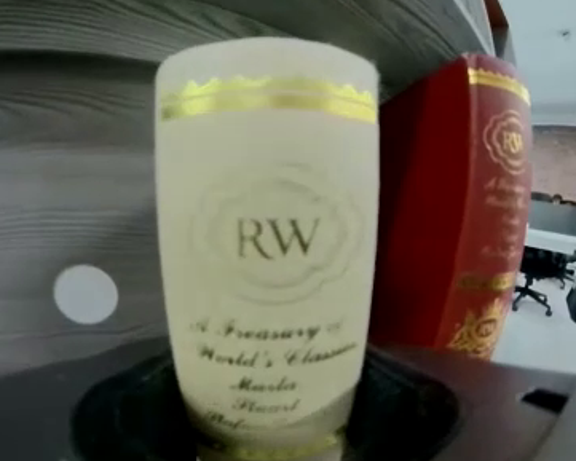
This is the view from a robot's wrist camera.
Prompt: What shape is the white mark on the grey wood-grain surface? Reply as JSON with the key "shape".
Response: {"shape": "round"}

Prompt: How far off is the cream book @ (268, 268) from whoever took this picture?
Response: 4.6 cm

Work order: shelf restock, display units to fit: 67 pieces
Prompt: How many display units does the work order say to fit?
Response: The work order says to fit 67 pieces.

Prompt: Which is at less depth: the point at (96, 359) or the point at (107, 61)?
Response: the point at (107, 61)

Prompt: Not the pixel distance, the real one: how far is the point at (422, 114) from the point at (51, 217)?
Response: 23.5 cm

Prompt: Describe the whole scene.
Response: A pale, book-like object with gold bands and script lettering stands upright close to the camera, with a similar red one beside it. Behind them is a grey wood-grain surface. At the far right, part of a bright room with an office chair can be seen.

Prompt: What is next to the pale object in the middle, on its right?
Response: A red book-like object

